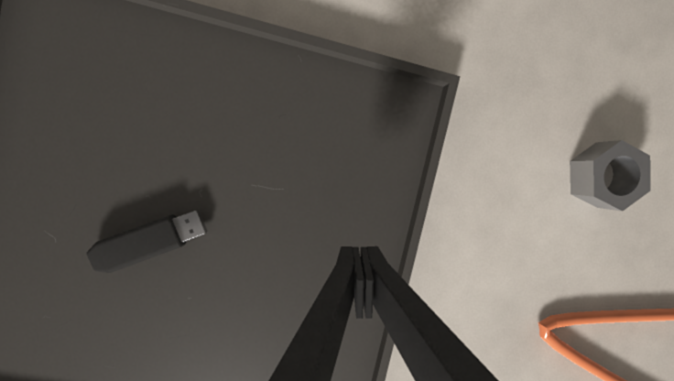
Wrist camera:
Judging from the image, how far is the tray located at (x=150, y=142) from the point at (x=497, y=287)? Round it.
20 cm

Judging from the image, how far is the nut located at (x=624, y=175) from the point at (x=99, y=193)? Round it.
27 cm

Judging from the image, how far is the point at (x=168, y=351) from the point at (x=584, y=372)? Round it.
24 cm

Judging from the image, how far is the point at (x=85, y=58) from the point at (x=59, y=173)? Round it.
6 cm

distance camera the tray located at (x=150, y=142)
Round it.
18 cm

How far does the camera sit from the nut located at (x=624, y=175)? Round it.
19 cm

Can you tell if the point at (x=59, y=173) is closer to the camera than the point at (x=584, y=372)? Return a boolean.
true

How far into the scene is the point at (x=168, y=351), counting from the camera? Round it.
18 cm

